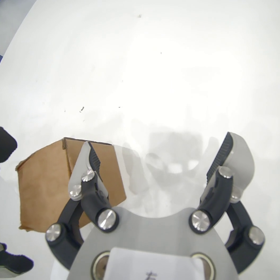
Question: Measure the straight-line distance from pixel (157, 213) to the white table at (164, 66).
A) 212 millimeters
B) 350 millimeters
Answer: A) 212 millimeters

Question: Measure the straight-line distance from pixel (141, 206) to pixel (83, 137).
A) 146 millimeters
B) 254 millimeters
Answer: A) 146 millimeters

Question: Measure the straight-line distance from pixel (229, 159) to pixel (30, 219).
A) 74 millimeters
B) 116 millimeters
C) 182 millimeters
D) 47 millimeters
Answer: C) 182 millimeters

